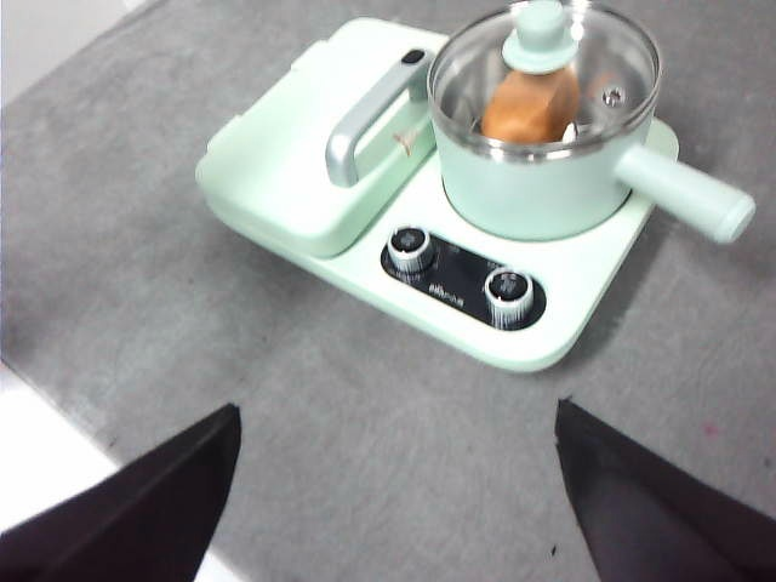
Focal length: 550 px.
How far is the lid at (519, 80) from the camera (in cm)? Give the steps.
True size ~ 15.1 cm
Edges: (429, 80), (658, 80)
Size in the image = 658 - 429 = 229 px
Depth = focal length * true size / size in the image = 550 * 15.1 / 229 = 36.3 cm
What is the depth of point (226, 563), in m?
0.379
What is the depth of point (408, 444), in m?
0.403
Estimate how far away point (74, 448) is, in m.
0.449
